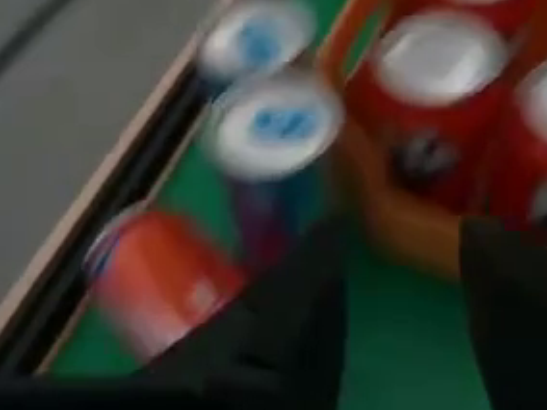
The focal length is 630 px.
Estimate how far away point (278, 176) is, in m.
0.238
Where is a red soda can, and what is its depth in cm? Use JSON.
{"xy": [426, 89], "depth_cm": 27.6}
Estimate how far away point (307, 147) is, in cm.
24.6
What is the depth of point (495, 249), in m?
0.089
